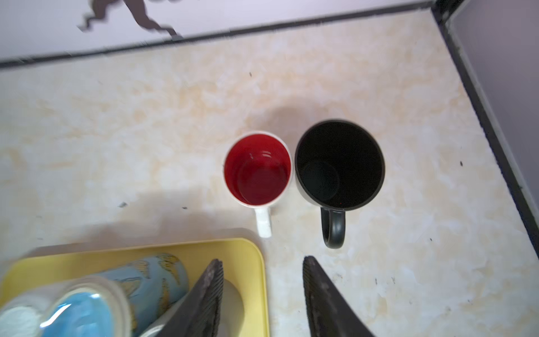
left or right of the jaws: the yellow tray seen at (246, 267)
left
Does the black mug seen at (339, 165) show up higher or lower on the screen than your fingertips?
higher
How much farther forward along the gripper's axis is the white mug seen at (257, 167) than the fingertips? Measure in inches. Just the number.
7.7
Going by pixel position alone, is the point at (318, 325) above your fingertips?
no
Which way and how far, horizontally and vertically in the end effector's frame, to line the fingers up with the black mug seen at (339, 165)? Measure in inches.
4.5 to the right, 1.5 down
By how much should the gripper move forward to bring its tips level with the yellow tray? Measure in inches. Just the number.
4.2
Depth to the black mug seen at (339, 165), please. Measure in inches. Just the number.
10.5
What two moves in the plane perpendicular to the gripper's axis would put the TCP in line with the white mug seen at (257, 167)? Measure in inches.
0.1 to the left, 2.2 down
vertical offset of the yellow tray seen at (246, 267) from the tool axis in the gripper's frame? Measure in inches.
6.0 down
